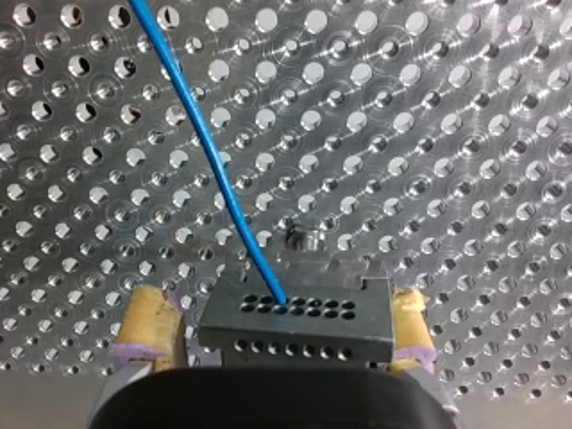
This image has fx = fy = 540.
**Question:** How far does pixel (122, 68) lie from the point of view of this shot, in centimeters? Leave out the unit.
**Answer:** 23.7

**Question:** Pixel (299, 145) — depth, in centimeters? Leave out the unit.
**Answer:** 25.1

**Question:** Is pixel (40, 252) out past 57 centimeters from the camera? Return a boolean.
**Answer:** false

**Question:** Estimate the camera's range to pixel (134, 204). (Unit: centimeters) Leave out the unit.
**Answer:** 26.7

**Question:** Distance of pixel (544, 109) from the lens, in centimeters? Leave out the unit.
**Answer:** 24.2

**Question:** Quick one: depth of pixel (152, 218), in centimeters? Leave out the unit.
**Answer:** 27.1

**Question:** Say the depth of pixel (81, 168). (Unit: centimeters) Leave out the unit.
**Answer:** 25.9

